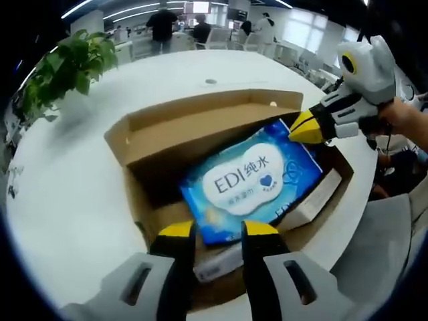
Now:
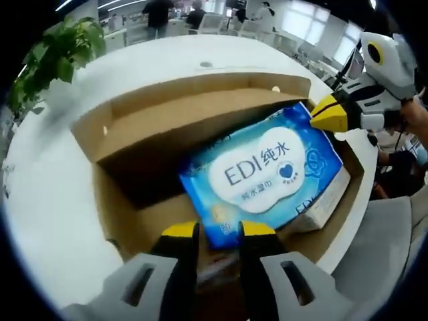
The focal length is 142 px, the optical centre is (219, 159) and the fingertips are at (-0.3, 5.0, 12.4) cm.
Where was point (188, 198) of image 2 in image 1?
[186, 204]
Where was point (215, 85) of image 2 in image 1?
[218, 103]
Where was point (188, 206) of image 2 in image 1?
[187, 210]
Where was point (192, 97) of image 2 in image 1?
[199, 113]
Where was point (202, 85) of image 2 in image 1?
[207, 103]
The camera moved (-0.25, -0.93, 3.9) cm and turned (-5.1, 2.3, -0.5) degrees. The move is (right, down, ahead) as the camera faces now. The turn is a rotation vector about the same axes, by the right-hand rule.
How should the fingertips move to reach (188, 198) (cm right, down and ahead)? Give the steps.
Same point in image 1: (186, 204)
Lens distortion: too large to triangulate
Depth by eye ≈ 16.4 cm
Right of the camera ≈ -3.7 cm
Down from the camera ≈ 4.8 cm
Offset = (right, down, depth) - fingertips = (-3.7, 4.8, 16.4) - (-0.3, 5.0, 12.4) = (-3.4, -0.2, 4.0) cm
Between the fingers? no
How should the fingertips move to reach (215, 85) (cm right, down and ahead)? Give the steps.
Same point in image 1: (218, 103)
Lens distortion: small
Without the rotation = (218, 103) rotated by (5.1, -2.3, 0.5) degrees = (213, 88)
Disparity in y = 88 - 85 = 3 px, too small to triangulate
Depth by eye ≈ 25.6 cm
Right of the camera ≈ -0.7 cm
Down from the camera ≈ -14.7 cm
Offset = (right, down, depth) - fingertips = (-0.7, -14.7, 25.6) - (-0.3, 5.0, 12.4) = (-0.4, -19.7, 13.2) cm
Between the fingers? no
